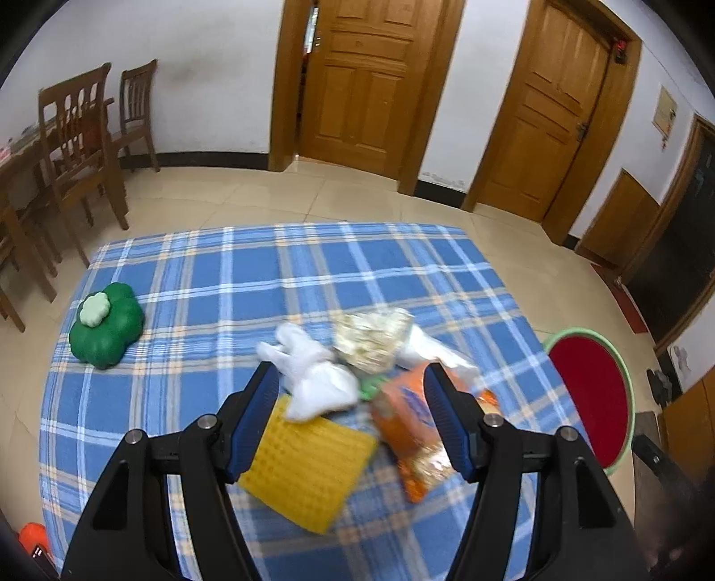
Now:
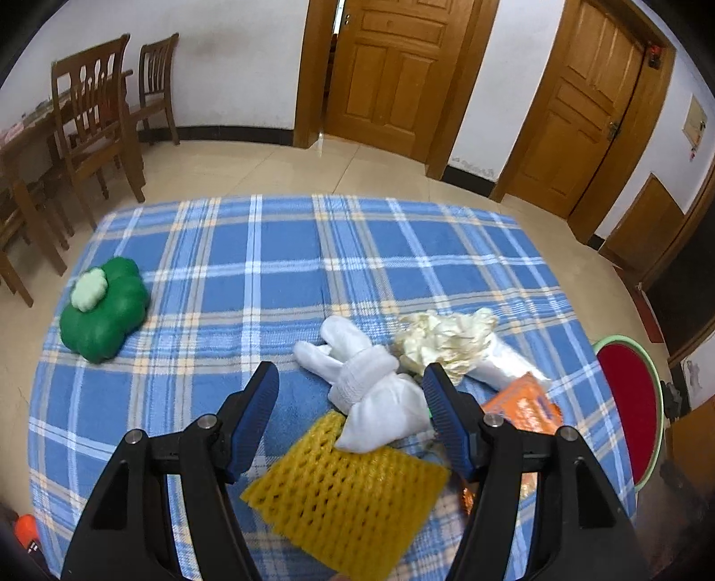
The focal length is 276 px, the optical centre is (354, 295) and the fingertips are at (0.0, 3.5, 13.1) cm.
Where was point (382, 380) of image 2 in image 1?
[317, 367]
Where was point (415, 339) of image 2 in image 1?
[342, 335]
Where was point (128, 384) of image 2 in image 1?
[129, 383]
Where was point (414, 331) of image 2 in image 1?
[341, 329]
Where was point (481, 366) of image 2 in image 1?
[406, 356]
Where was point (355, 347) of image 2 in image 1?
[299, 344]
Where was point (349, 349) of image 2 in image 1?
[295, 346]
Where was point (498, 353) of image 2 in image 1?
[422, 346]
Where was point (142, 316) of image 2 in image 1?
[139, 330]
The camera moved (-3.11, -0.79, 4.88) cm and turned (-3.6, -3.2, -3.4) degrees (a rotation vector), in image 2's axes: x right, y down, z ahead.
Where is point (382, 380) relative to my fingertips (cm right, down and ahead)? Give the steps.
Match in image 1: (317, 367)
Lens distortion: small
Without the rotation = (317, 367) rotated by (3.6, 3.2, 3.4) degrees = (329, 347)
Disparity in x = 329 - 382 = -53 px
Pixels from centre = 329 - 354 = -25 px
Depth = (focal length * move right - pixels from centre * move ahead) / disparity = (276 * (-3.11) - (-25) * 4.88) / (-53) = (-858.36 - (-122)) / (-53) = -736.36 / (-53) = 13.9 cm
Right of the camera: about 1.5 cm
Down from the camera: about 4.5 cm
Offset = (right, down, depth) - fingertips = (1.5, 4.5, 13.9) - (0.0, 3.5, 13.1) = (1.5, 1.0, 0.8) cm
Would closing now pinch that exact spot? maybe
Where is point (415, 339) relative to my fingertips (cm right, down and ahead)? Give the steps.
Match in image 1: (342, 335)
Lens distortion: small
Without the rotation = (342, 335) rotated by (3.6, 3.2, 3.4) degrees = (356, 317)
Disparity in x = 356 - 415 = -59 px
Pixels from centre = 356 - 354 = 2 px
Depth = (focal length * move right - pixels from centre * move ahead) / disparity = (276 * (-3.11) - 2 * 4.88) / (-59) = (-858.36 - 9.76) / (-59) = -868.12 / (-59) = 14.7 cm
Right of the camera: about 3.4 cm
Down from the camera: about 2.4 cm
Offset = (right, down, depth) - fingertips = (3.4, 2.4, 14.7) - (0.0, 3.5, 13.1) = (3.4, -1.1, 1.6) cm
Would closing now pinch that exact spot? no
